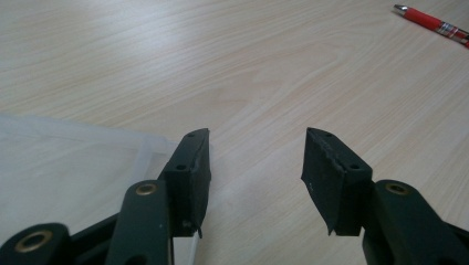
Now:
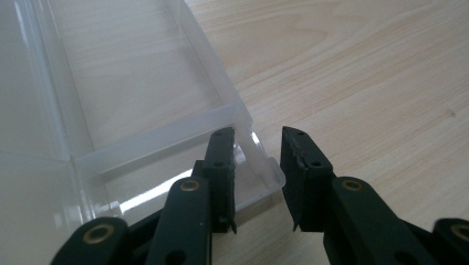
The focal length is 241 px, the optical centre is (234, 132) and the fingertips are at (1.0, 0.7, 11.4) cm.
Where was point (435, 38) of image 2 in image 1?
[341, 89]
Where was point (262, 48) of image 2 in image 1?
[189, 124]
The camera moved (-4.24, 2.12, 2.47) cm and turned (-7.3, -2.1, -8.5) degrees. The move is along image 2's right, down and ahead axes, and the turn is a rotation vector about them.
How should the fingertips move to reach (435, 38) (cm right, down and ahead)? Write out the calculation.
Match in image 1: (341, 89)
Lens distortion: small
Corrected for the turn = (341, 89) rotated by (7.3, 2.1, 8.5) degrees = (363, 73)
Disparity in x = 363 - 435 = -72 px
Pixels from centre = 363 - 234 = 129 px
Depth = (focal length * move right - pixels from centre * move ahead) / disparity = (241 * (-4.24) - 129 * 2.47) / (-72) = (-1021.84 - 318.63) / (-72) = -1340.47 / (-72) = 18.6 cm
Right of the camera ~ 15.7 cm
Down from the camera ~ -7.4 cm
From the fingertips = (right, down, depth) - fingertips = (15.7, -7.4, 18.6) - (1.0, 0.7, 11.4) = (14.7, -8.1, 7.2) cm
Would the fingertips close on that exact spot? no
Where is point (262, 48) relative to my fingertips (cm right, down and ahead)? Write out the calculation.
Match in image 1: (189, 124)
Lens distortion: small
Corrected for the turn = (189, 124) rotated by (7.3, 2.1, 8.5) degrees = (201, 87)
Disparity in x = 201 - 262 = -61 px
Pixels from centre = 201 - 234 = -33 px
Depth = (focal length * move right - pixels from centre * move ahead) / disparity = (241 * (-4.24) - (-33) * 2.47) / (-61) = (-1021.84 - (-81.51)) / (-61) = -940.33 / (-61) = 15.4 cm
Right of the camera = (x - centre x) * depth / focal length = (262 - 234) * 15.4 / 241 = 1.8 cm
Down from the camera = (y - centre y) * depth / focal length = (48 - 132) * 15.4 / 241 = -5.4 cm
From the fingertips = (right, down, depth) - fingertips = (1.8, -5.4, 15.4) - (1.0, 0.7, 11.4) = (0.8, -6.1, 4.0) cm
Would the fingertips close on that exact spot? no
